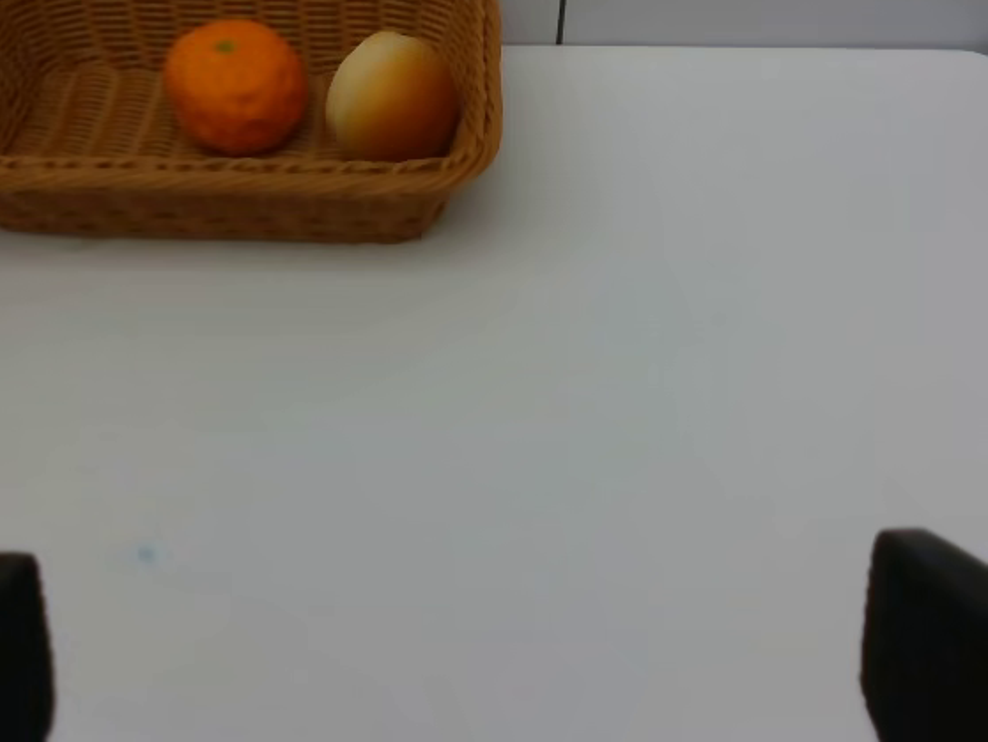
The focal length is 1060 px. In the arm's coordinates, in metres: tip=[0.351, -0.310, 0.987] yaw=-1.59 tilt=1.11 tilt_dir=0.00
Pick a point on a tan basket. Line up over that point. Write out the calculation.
Tan basket: pixel (30, 186)
Where the gripper would land: below the picture
Error right in the picture ≈ -0.190 m
Error up in the picture ≈ 0.318 m
Picture right, in the arm's axes = (cos(yaw), sin(yaw)) = (cos(-1.59), sin(-1.59)) = (-0.019, -1.000)
Picture up, in the arm's axes = (-sin(yaw), cos(yaw)) = (1.000, -0.019)
Move = error right · picture right + error up · picture up = -0.190 · (-0.019, -1.000) + 0.318 · (1.000, -0.019) = (0.322, 0.184) m
Target = tip + move = (0.351, -0.310) + (0.322, 0.184) = (0.673, -0.126) m
Distance to move = √(0.322² + 0.184²) = 0.371 m
Already lined up (within 0.02 m)? 0.371 ≥ 0.02, so no
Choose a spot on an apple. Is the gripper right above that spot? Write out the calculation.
Apple: pixel (390, 94)
Where the gripper would land: below the picture
Error right in the picture ≈ -0.025 m
Error up in the picture ≈ 0.375 m
Picture right, in the arm's axes = (cos(yaw), sin(yaw)) = (cos(-1.59), sin(-1.59)) = (-0.019, -1.000)
Picture up, in the arm's axes = (-sin(yaw), cos(yaw)) = (1.000, -0.019)
Move = error right · picture right + error up · picture up = -0.025 · (-0.019, -1.000) + 0.375 · (1.000, -0.019) = (0.375, 0.018) m
Target = tip + move = (0.351, -0.310) + (0.375, 0.018) = (0.726, -0.292) m
Distance to move = √(0.375² + 0.018²) = 0.375 m
Lined up (within 0.02 m)? 0.375 ≥ 0.02, so no
